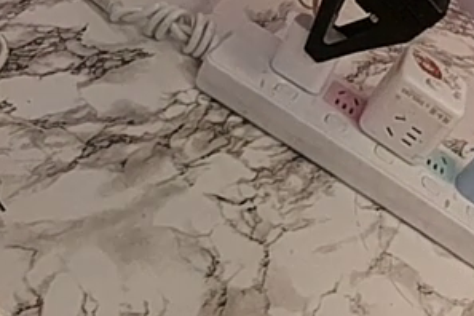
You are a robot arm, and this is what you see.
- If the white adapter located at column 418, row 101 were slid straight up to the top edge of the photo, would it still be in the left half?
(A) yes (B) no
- B
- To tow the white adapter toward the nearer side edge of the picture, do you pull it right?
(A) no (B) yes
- B
